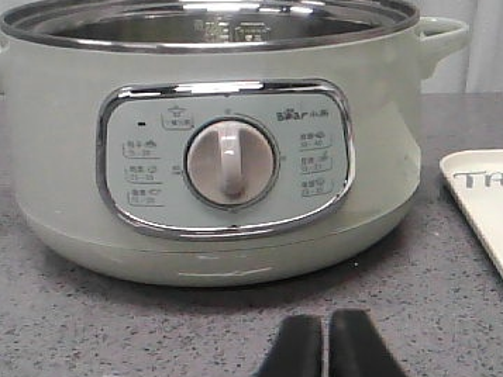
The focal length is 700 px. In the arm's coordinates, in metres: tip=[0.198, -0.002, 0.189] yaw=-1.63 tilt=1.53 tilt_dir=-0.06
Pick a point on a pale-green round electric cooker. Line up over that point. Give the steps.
Pale-green round electric cooker: at (57, 158)
Going straight down, the gripper lands: below the picture
Error right in the picture ≈ -0.125 m
Error up in the picture ≈ 0.218 m
Picture right, in the arm's axes = (cos(yaw), sin(yaw)) = (cos(-1.63), sin(-1.63)) = (-0.059, -0.998)
Picture up, in the arm's axes = (-sin(yaw), cos(yaw)) = (0.998, -0.059)
Move = error right × picture right + error up × picture up = -0.125 × (-0.059, -0.998) + 0.218 × (0.998, -0.059) = (0.225, 0.112) m
Goal = tip + move = (0.198, -0.002) + (0.225, 0.112) = (0.423, 0.110) m
Length of the move = √(0.225² + 0.112²) = 0.251 m
Lined up already (within 0.02 m)? 0.251 ≥ 0.02, so no
